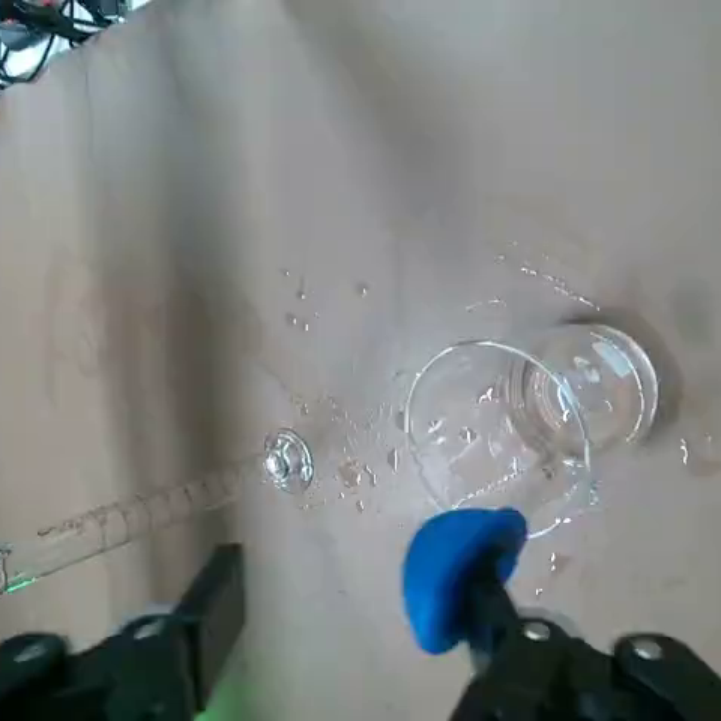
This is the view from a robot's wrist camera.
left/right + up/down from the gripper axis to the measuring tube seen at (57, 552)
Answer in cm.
left: 20.1; down: 8.9

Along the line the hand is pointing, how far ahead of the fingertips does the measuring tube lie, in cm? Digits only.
19.9

